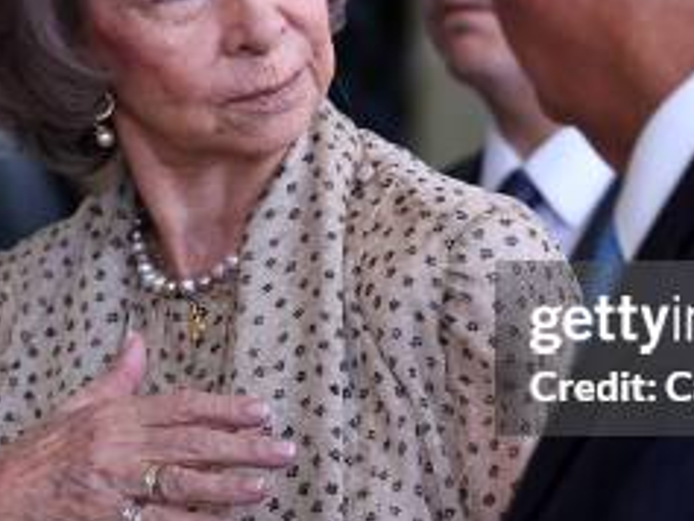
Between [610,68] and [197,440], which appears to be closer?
[610,68]

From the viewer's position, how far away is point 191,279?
5102 mm

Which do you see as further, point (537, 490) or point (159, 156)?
point (159, 156)

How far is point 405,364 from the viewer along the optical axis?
4807 millimetres

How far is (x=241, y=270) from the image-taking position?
496 cm

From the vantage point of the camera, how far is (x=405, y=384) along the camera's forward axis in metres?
4.81

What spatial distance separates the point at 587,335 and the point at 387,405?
59 cm

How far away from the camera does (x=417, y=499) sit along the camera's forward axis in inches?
189

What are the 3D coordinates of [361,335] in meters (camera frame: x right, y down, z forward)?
(0.01, 0.06, 4.86)

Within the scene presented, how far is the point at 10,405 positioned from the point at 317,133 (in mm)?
349

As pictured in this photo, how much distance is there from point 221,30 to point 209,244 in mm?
194

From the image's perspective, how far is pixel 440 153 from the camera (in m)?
10.5

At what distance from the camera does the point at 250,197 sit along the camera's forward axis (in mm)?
5101

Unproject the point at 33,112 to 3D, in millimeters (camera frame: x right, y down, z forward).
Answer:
(-275, -130, 5322)

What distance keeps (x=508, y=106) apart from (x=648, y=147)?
317cm

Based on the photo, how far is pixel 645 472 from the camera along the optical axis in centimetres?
349

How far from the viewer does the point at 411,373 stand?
4.81 metres

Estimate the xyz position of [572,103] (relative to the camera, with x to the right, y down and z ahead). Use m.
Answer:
(0.14, -0.10, 3.85)

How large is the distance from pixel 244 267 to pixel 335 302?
0.13 metres

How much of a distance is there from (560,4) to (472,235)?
1042mm
